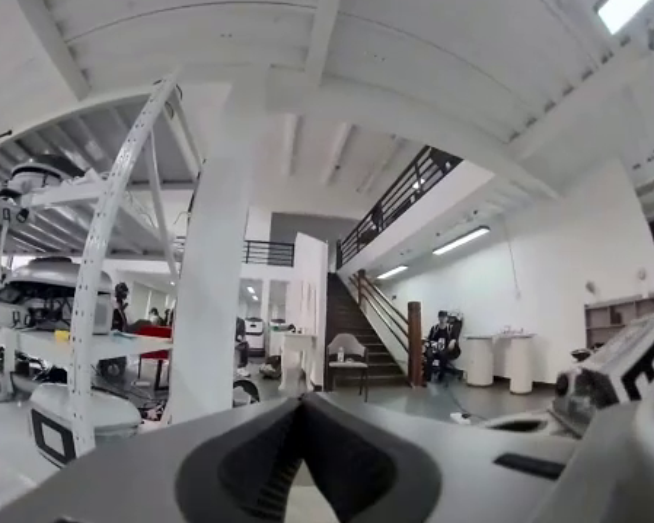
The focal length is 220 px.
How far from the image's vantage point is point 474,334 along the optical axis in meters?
3.242

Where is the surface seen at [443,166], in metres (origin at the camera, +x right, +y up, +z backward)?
(1.771, 1.446, -3.137)

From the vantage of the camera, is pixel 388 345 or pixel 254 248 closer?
pixel 388 345

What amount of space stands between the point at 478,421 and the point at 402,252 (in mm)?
3381

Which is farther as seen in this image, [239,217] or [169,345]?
[239,217]

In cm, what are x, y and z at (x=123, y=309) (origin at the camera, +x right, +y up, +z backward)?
(-230.7, -49.2, -182.5)

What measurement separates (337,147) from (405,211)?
292.6 centimetres

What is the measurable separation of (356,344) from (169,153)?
2.582 m

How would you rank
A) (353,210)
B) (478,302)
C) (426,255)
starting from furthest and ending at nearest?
1. (353,210)
2. (426,255)
3. (478,302)

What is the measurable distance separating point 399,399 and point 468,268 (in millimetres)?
2579

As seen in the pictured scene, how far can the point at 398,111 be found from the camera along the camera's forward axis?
1.439m

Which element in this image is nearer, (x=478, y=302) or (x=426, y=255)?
(x=478, y=302)

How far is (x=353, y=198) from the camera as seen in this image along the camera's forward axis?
281.74 inches

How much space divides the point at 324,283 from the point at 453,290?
2.556 meters

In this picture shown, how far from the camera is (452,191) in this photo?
8.801ft

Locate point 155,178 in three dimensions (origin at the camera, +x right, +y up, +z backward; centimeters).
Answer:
(-53.1, 28.4, -56.0)

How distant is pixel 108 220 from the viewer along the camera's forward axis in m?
0.361

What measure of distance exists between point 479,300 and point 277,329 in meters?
3.529

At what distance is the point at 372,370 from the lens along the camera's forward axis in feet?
10.178

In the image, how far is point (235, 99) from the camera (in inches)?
42.34

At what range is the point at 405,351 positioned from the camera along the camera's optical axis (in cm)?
334.6

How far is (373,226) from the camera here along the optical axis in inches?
209.25

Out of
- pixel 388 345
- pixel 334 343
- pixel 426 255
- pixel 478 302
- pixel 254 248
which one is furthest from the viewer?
pixel 254 248
